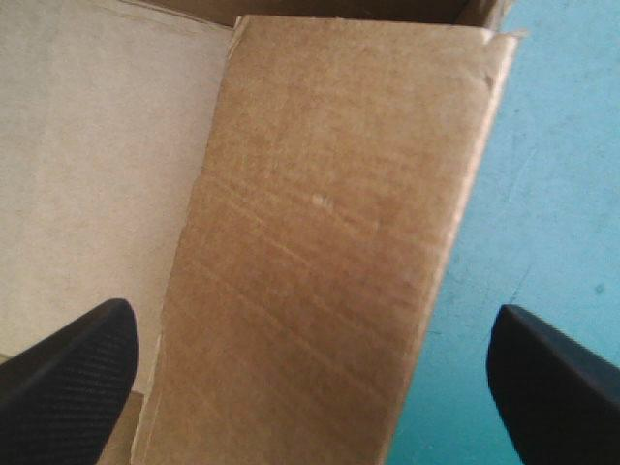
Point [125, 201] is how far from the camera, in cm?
22.3 cm.
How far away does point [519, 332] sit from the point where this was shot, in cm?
10.7 cm.
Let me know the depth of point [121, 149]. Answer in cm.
22.0 cm.
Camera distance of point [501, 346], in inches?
4.6 in.
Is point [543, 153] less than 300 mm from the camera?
Yes.
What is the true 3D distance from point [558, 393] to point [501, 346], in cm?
2.3 cm.
